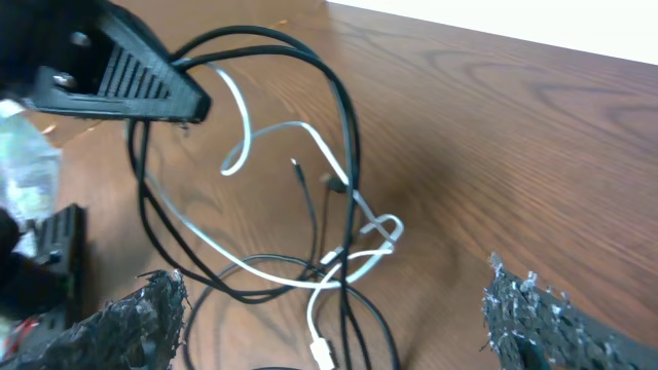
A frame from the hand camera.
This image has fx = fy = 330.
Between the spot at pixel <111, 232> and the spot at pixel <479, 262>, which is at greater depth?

the spot at pixel <111, 232>

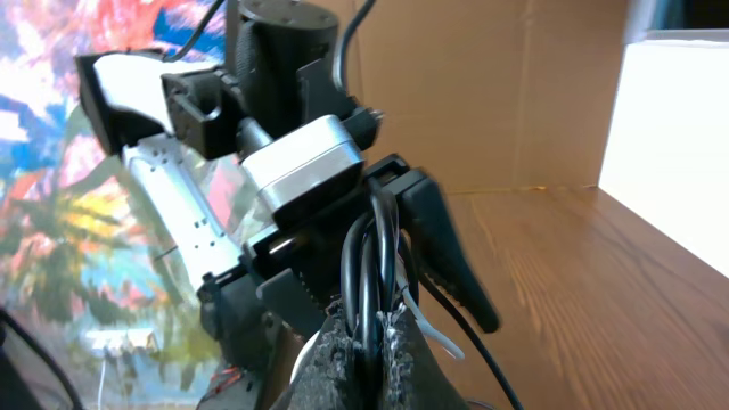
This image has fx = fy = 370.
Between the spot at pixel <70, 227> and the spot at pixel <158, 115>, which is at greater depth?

the spot at pixel <70, 227>

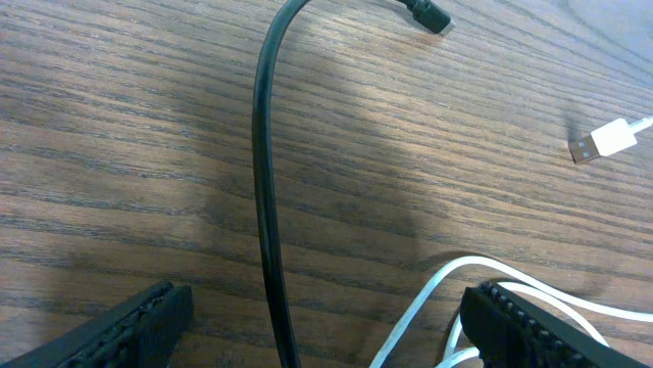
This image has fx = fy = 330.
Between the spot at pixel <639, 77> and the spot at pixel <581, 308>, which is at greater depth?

the spot at pixel <639, 77>

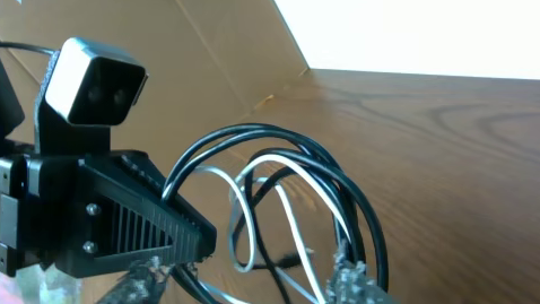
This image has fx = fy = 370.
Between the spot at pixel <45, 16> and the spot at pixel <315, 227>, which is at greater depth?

the spot at pixel <45, 16>

